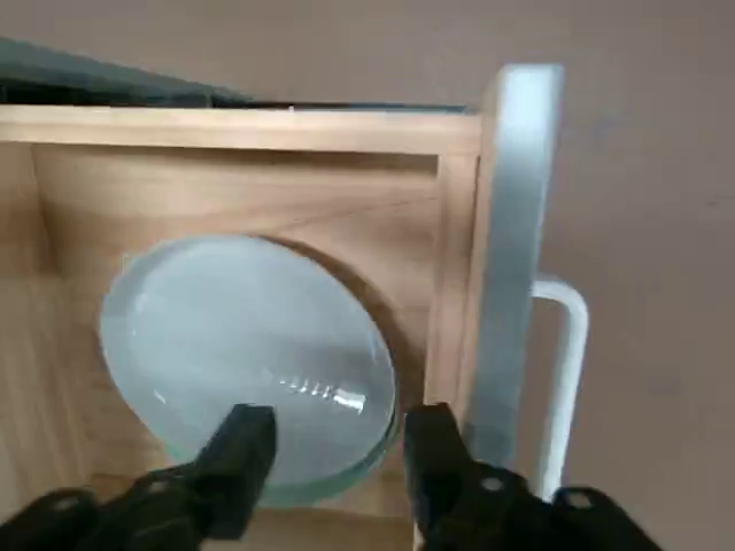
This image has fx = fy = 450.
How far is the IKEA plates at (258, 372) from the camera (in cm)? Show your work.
Physical size ≈ 18.9 cm
Edges: (158, 246), (349, 486)
Size in the image = √((349 - 158)² + (486 - 246)²) = 307 px
Distance from the camera = focal length · physical size / size in the image = 450 · 18.9 / 307 = 27.7 cm
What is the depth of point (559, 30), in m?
0.370
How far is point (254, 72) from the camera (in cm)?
42.2
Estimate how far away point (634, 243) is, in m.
0.407
